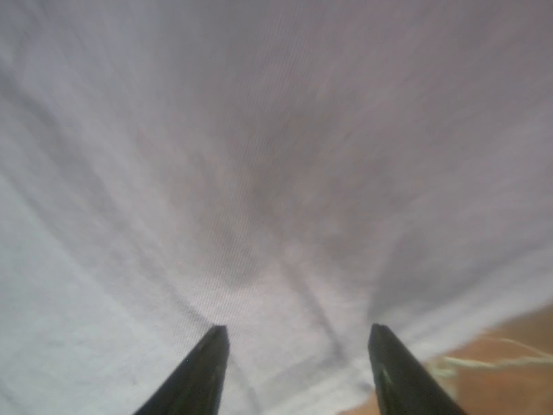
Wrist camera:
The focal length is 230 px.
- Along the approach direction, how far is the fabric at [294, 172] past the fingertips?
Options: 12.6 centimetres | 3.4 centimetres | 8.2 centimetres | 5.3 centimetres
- 3.4 centimetres
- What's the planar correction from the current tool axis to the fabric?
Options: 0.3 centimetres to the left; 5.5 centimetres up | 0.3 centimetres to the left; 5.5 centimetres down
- 0.3 centimetres to the left; 5.5 centimetres up
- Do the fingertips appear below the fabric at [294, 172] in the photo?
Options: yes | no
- yes
